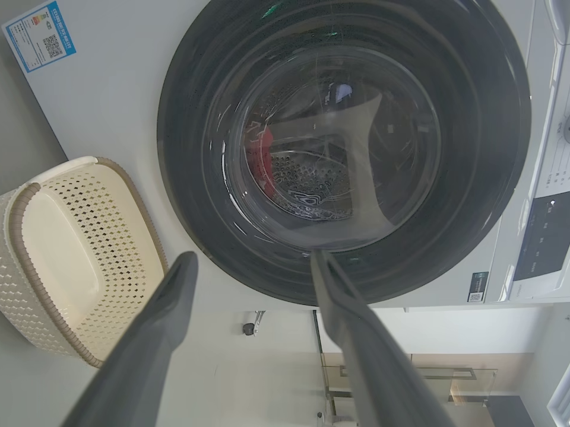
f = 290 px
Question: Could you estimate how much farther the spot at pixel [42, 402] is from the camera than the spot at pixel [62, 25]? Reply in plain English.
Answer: Around 61 millimeters, I think.

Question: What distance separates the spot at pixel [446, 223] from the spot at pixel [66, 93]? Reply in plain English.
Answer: Approximately 555 millimeters.

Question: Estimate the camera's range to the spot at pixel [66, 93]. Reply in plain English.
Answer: Maybe 366 millimeters.

